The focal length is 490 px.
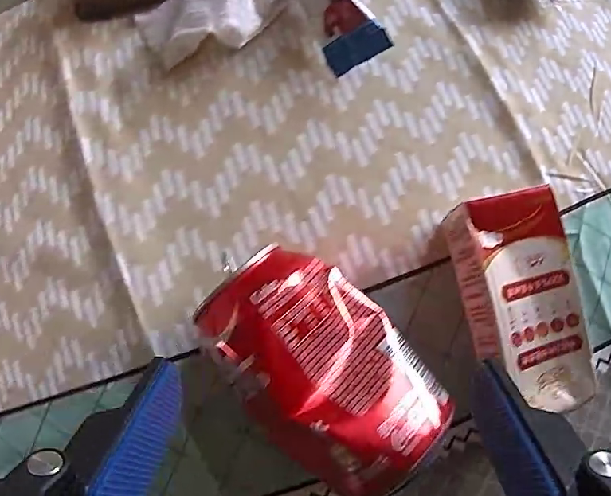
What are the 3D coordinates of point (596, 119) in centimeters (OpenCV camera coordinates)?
(19.2, -8.5, 27.5)

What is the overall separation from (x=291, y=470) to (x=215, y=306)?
0.333ft

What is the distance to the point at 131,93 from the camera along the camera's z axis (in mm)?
267

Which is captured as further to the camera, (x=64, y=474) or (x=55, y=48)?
(x=55, y=48)

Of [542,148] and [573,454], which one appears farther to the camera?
[542,148]

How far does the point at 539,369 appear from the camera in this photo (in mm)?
212

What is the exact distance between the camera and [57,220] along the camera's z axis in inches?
9.92

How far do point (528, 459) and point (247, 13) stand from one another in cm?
25.4

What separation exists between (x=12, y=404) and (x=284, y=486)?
0.519 feet

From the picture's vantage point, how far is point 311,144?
26.4 centimetres

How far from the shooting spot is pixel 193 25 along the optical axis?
0.252 metres

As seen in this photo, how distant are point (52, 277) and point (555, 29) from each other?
0.361 meters

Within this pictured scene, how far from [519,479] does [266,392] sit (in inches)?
4.44

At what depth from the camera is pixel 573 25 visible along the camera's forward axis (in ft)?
0.953

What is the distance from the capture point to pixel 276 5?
10.78 inches

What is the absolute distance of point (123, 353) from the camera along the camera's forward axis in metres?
0.239

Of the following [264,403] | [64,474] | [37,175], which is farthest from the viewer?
[37,175]

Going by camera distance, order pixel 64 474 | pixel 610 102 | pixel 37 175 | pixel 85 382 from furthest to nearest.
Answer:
pixel 610 102
pixel 37 175
pixel 85 382
pixel 64 474

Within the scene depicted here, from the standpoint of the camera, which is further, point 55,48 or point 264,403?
point 55,48

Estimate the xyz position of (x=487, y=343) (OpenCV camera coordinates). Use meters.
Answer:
(0.087, 0.046, 0.221)

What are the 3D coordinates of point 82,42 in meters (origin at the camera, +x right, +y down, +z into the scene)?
(-0.145, -0.131, 0.273)

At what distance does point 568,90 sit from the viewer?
279mm

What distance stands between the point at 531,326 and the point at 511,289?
0.022 meters
